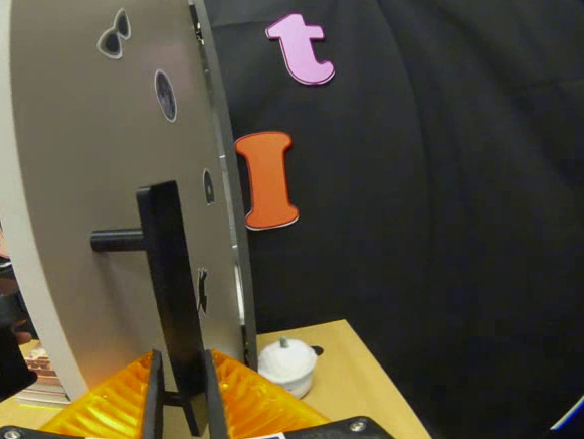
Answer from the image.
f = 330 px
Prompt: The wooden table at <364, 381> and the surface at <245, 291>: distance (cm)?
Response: 47.6 centimetres

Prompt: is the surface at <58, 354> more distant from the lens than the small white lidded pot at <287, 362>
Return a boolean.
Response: false

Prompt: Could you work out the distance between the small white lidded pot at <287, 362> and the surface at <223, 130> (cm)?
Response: 54.2 centimetres

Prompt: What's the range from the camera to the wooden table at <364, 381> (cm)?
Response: 71.4 centimetres

